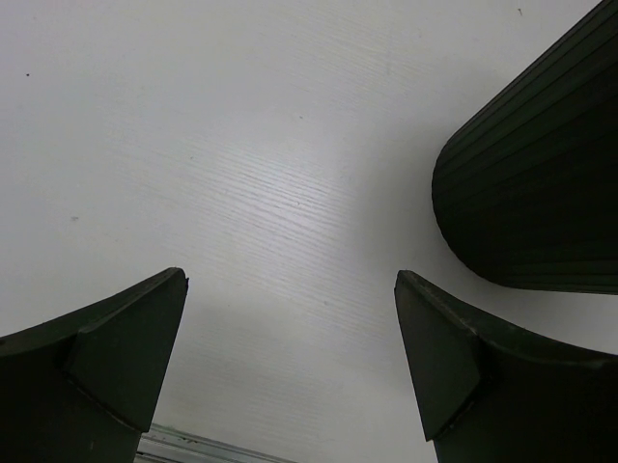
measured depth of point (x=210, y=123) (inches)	13.6
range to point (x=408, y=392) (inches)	13.3
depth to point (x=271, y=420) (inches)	12.4
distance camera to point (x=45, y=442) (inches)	2.9
